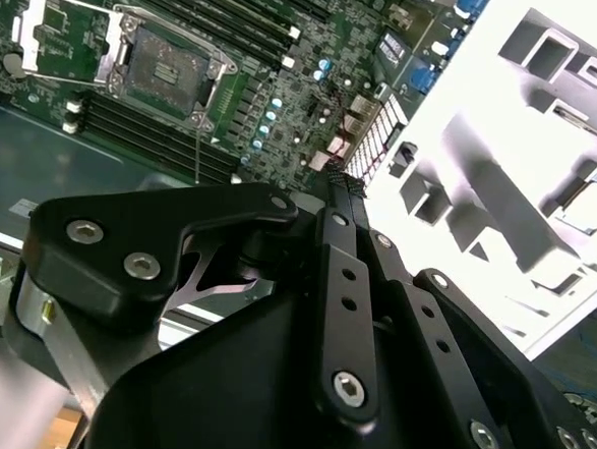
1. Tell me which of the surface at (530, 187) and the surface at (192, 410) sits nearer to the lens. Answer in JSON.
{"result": "surface at (192, 410)"}
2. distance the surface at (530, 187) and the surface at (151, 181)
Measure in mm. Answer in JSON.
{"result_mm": 360}
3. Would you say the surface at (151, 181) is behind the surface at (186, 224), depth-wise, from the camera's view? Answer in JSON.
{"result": true}
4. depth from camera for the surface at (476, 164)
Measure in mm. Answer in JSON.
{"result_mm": 376}
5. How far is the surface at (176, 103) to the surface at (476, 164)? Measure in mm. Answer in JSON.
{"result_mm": 277}
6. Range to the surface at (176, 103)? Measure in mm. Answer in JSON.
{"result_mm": 342}
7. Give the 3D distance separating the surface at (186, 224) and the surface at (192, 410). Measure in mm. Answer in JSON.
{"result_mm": 42}
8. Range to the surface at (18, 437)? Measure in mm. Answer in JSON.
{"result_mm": 382}
